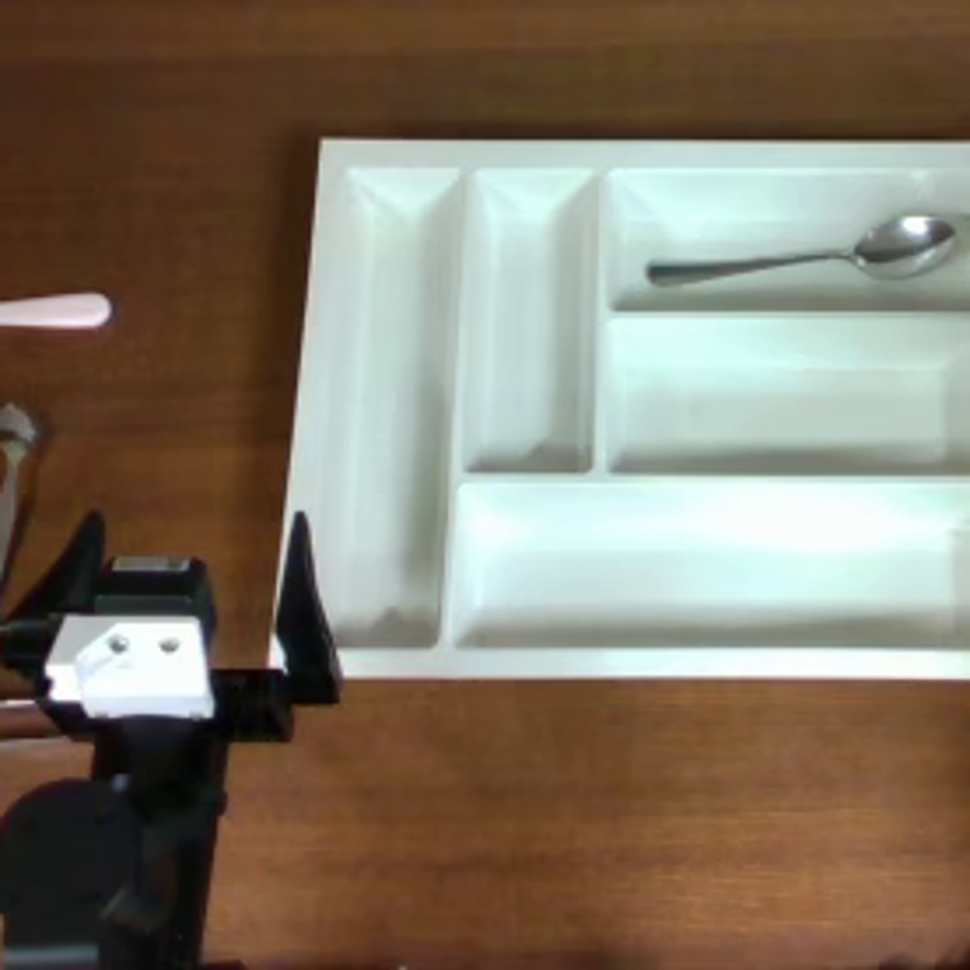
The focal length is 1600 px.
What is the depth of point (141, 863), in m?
0.59
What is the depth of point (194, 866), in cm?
66.7
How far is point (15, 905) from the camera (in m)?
0.58
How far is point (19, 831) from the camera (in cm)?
59.1
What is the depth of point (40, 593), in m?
0.71
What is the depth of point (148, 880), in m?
0.60
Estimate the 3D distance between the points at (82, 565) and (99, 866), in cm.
20.3
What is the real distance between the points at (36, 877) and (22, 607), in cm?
15.6
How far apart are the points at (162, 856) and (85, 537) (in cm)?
18.3
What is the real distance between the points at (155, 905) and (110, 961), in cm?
3.4
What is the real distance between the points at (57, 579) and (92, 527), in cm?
4.0
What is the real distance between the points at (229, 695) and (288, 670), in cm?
3.8
